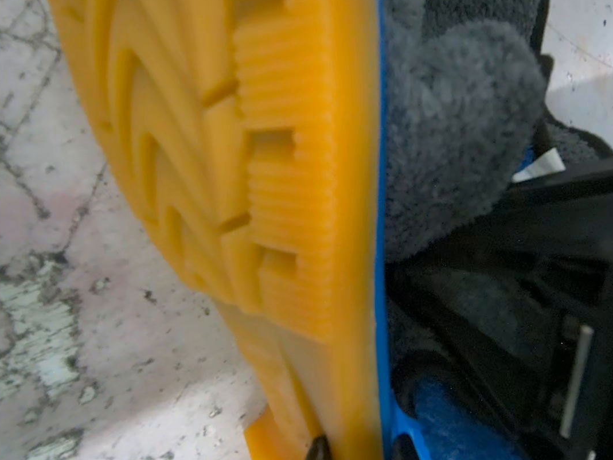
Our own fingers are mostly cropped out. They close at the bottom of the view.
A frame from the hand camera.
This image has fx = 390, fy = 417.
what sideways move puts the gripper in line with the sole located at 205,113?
2.4 cm left
